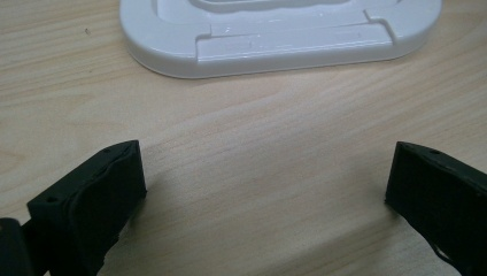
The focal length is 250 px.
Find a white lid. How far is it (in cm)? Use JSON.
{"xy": [270, 35], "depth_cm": 11.9}
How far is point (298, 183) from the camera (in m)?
0.099
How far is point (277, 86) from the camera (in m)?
0.119
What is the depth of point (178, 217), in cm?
9.3
